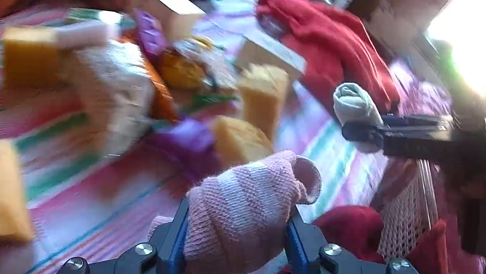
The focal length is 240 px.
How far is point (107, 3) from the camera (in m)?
0.279
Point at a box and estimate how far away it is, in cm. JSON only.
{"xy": [176, 13], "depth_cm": 24.0}
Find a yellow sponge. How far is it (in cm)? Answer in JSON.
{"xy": [262, 85], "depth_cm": 22.6}
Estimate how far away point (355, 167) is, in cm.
33.6
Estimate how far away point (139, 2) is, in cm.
26.4
